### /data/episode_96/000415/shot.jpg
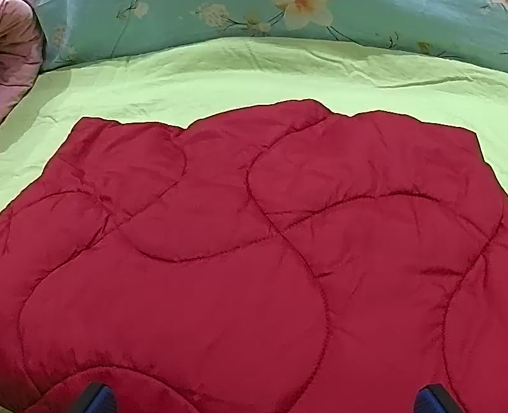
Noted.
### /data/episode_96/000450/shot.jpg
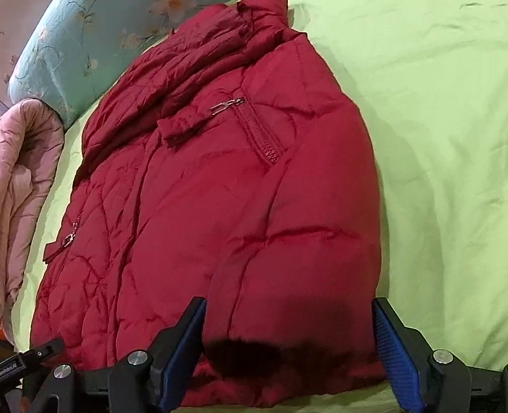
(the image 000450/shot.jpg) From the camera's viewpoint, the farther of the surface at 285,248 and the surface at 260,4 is the surface at 260,4.
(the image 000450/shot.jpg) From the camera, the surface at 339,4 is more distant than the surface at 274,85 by 3.8 inches.
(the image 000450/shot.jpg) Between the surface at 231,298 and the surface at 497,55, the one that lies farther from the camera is the surface at 497,55.
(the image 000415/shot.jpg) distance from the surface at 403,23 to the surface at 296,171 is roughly 16.1 inches
